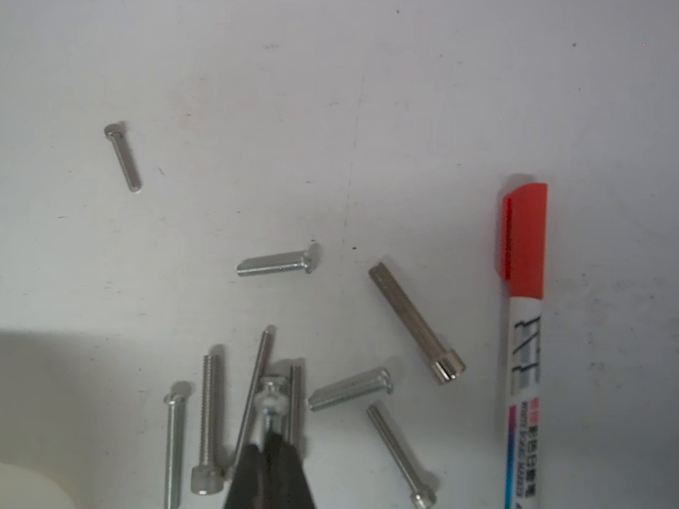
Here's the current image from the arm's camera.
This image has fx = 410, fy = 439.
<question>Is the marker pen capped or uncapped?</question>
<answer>The marker pen is capped.</answer>
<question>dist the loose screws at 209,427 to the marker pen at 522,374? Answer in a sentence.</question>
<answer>The marker pen at 522,374 lies at a distance from the loose screws at 209,427 of about 121 millimetres.</answer>
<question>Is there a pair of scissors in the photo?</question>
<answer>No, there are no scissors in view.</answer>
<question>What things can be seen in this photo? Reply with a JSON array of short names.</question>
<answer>["screws", "marker pen", "white surface", "dark gripper tip"]</answer>
